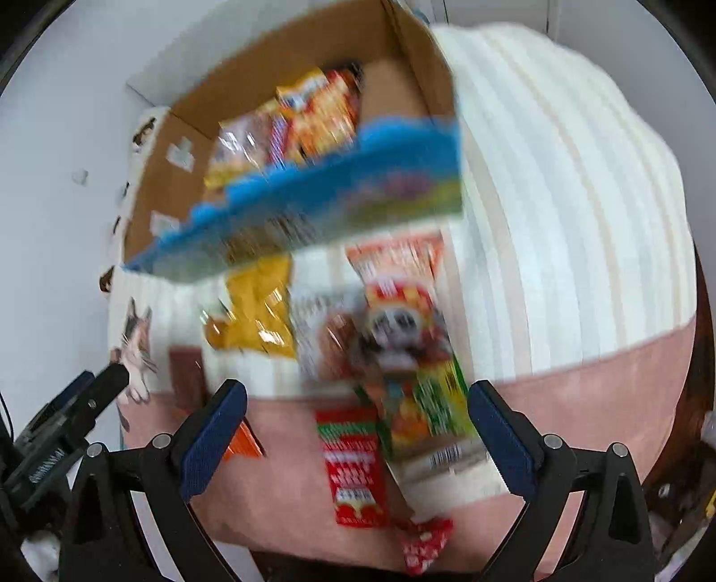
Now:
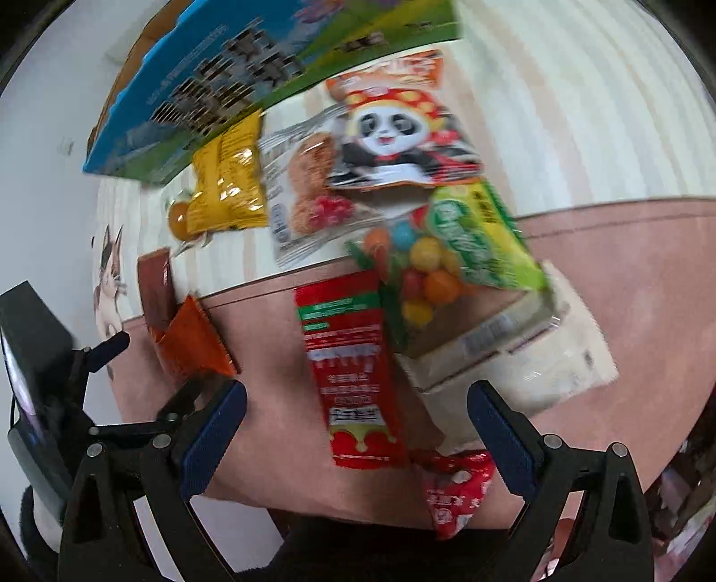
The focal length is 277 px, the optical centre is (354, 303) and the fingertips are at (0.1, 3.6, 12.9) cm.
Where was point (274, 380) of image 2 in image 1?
[293, 466]
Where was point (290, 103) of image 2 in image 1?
[315, 256]
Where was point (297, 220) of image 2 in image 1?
[321, 372]
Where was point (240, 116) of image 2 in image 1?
[271, 257]
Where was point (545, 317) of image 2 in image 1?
[480, 451]
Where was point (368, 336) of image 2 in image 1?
[366, 449]
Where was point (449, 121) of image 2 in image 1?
[437, 318]
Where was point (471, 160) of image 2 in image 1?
[447, 351]
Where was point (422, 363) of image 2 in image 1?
[402, 465]
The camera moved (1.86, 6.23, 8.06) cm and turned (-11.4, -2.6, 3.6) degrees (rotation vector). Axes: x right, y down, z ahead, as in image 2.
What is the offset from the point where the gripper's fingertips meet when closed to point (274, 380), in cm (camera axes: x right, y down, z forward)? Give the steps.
Same point in image 1: (293, 466)
Lens distortion: too large to triangulate
Estimated depth ≈ 19.4 cm
Right of the camera ≈ -6.0 cm
Down from the camera ≈ 5.7 cm
From the fingertips = (right, down, depth) − fingertips = (-6.0, 5.7, 19.4) − (0.1, 3.6, 12.9) = (-6.1, 2.1, 6.5) cm
If I closed now, would that point be between the fingertips? no
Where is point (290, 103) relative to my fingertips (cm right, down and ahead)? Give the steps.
Same point in image 1: (315, 256)
Lens distortion: too large to triangulate
Estimated depth ≈ 15.5 cm
Right of the camera ≈ -4.6 cm
Down from the camera ≈ -14.3 cm
From the fingertips = (right, down, depth) − fingertips = (-4.6, -14.3, 15.5) − (0.1, 3.6, 12.9) = (-4.7, -17.9, 2.6) cm
If I closed now, would that point be between the fingertips? no
